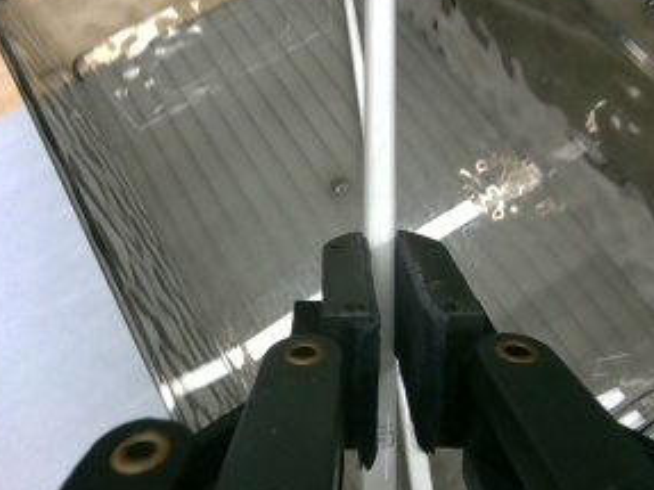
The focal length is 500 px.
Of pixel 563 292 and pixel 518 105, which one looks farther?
pixel 518 105

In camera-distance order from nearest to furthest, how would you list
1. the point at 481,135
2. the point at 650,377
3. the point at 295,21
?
the point at 650,377
the point at 481,135
the point at 295,21

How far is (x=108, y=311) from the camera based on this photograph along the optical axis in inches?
7.79

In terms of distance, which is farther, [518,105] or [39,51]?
[518,105]

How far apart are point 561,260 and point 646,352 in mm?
44

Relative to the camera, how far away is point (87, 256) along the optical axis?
8.11 inches

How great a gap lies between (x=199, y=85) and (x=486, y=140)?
0.432 feet

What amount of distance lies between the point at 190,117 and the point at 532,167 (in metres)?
0.151

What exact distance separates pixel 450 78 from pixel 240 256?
0.122m

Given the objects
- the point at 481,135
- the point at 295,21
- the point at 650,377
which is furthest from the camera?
the point at 295,21

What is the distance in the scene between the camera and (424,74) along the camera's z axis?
222mm

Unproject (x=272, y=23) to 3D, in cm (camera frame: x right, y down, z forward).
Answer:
(-2.6, -10.7, 23.7)

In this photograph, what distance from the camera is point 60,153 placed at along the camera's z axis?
13.7 centimetres

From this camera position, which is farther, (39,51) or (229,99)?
(229,99)

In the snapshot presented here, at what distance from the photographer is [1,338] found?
19.6 cm

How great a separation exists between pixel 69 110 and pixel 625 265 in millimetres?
219

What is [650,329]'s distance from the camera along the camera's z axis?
0.182m

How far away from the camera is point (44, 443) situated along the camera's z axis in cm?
18.3

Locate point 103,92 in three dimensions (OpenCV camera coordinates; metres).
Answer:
(-0.103, -0.071, 0.230)

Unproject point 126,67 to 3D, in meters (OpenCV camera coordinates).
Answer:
(-0.095, -0.084, 0.234)

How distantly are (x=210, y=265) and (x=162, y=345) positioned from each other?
0.072m

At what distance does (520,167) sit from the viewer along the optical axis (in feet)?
0.676

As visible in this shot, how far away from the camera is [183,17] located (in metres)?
0.241
